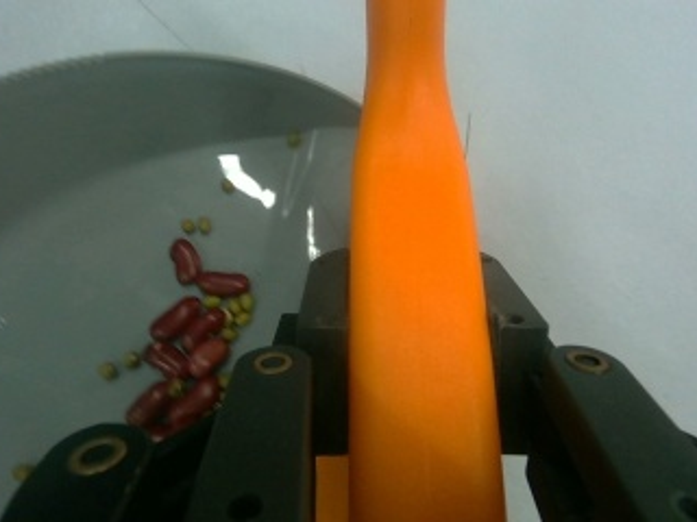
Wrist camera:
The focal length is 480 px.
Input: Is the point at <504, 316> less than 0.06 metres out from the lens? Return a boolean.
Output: False
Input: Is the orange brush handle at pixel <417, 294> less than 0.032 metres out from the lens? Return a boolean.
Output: False
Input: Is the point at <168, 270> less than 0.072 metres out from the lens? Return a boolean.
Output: False
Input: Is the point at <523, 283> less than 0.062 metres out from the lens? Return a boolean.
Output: False
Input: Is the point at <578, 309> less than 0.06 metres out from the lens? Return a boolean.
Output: False
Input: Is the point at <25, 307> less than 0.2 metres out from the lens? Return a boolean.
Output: True
